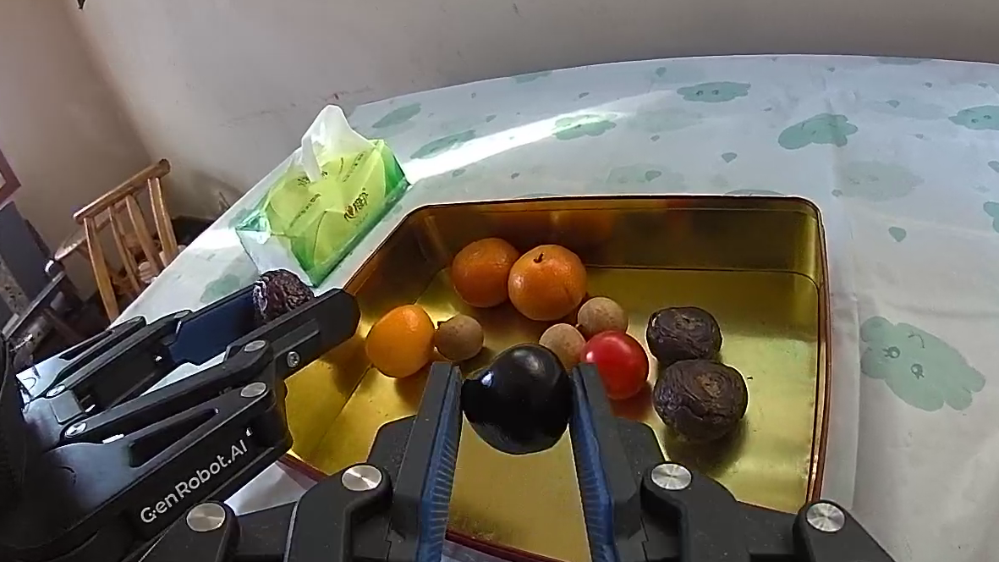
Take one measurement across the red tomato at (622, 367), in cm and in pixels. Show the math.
Physical size: about 3.1 cm
Edge pixels: (597, 334), (639, 390)
Size in the image = sqrt((639 - 597)^2 + (390 - 334)^2) = 70 px
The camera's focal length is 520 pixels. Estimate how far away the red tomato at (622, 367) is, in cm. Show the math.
Distance from the camera = focal length * physical size / size in the image = 520 * 3.1 / 70 = 23.0 cm
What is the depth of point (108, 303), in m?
1.09
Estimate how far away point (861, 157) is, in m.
0.29
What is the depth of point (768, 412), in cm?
19.1
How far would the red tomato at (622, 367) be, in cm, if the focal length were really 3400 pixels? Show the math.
Distance from the camera = focal length * physical size / size in the image = 3400 * 3.1 / 70 = 150.6 cm
